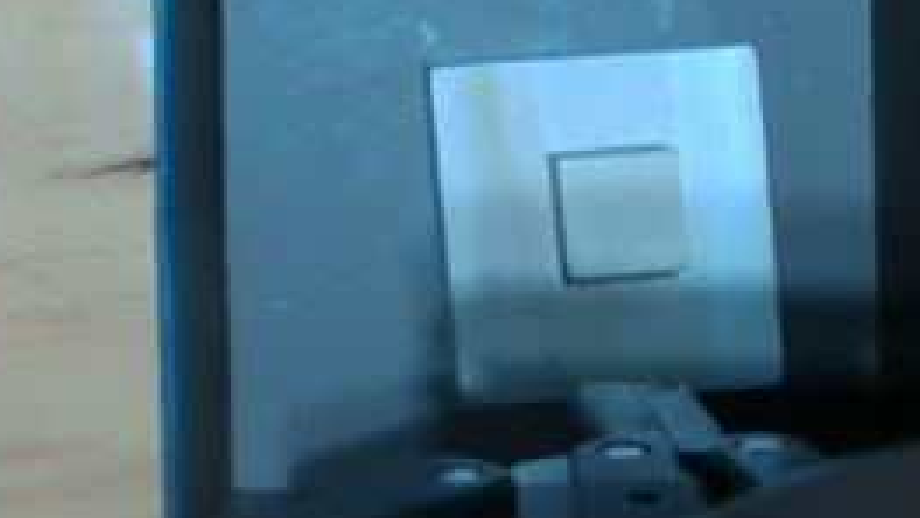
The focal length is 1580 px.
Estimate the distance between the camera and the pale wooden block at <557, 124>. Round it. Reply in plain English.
Along the camera's viewing axis, the pale wooden block at <557, 124> is 28 cm out.
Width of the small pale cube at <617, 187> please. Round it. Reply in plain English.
The small pale cube at <617, 187> is roughly 2 cm across.
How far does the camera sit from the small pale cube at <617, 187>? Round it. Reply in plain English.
The distance between the lens and the small pale cube at <617, 187> is 27 cm.
